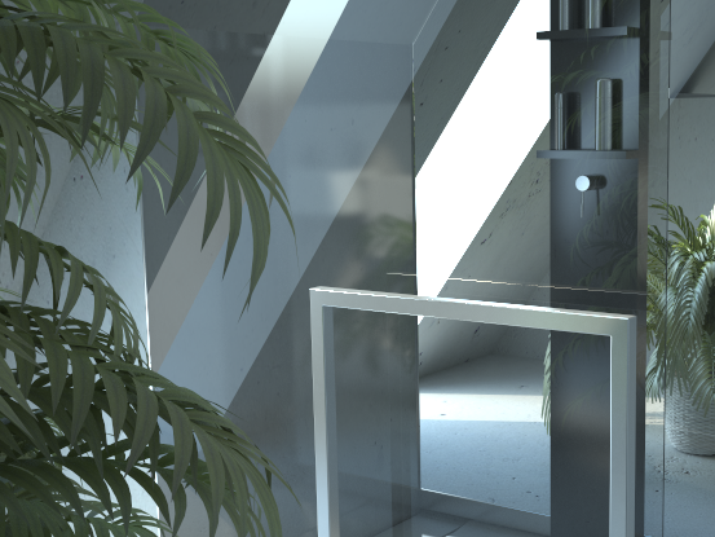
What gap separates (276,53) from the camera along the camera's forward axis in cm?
224

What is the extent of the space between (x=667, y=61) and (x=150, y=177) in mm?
1200

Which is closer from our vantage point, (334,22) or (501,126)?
(501,126)

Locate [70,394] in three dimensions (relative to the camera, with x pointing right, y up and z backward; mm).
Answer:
(-239, -105, -985)

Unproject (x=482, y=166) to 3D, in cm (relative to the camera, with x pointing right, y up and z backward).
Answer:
(22, 18, -197)

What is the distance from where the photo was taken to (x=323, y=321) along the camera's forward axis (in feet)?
6.80

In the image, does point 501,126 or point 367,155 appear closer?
point 501,126

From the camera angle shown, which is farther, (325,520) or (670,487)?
(670,487)

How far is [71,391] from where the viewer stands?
99 centimetres

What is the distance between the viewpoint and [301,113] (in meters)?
2.21

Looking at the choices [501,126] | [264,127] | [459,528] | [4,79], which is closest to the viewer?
[4,79]

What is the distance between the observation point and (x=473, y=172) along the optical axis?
6.51 ft

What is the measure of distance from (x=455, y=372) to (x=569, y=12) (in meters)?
0.66

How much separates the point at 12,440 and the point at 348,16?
1.34 m

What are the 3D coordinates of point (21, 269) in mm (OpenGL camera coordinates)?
(-790, -4, -2792)

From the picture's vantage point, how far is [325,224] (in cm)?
221

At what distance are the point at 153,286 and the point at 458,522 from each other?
877mm

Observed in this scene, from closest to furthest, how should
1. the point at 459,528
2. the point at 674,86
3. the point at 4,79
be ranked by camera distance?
the point at 4,79 → the point at 459,528 → the point at 674,86

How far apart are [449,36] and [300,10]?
344mm

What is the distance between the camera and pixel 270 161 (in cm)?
228

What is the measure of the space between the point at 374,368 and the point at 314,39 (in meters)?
0.63

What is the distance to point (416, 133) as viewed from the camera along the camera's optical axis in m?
2.05

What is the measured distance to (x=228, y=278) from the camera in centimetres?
239
